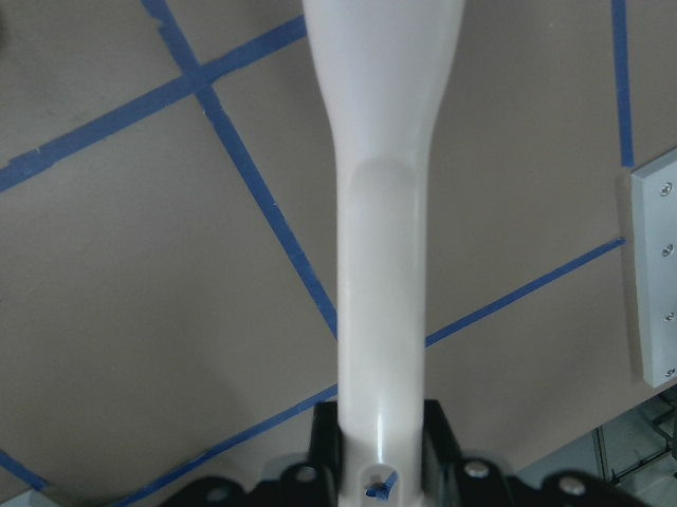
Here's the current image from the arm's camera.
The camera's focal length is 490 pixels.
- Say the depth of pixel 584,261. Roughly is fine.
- 40 centimetres
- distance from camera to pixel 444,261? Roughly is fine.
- 36 centimetres
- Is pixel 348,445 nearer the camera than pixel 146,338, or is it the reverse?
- pixel 348,445
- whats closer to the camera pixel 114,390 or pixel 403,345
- pixel 403,345
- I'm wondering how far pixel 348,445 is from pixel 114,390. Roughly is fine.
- 26 centimetres
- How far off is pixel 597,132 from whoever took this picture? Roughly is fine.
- 34 centimetres
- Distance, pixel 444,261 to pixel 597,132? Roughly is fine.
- 14 centimetres
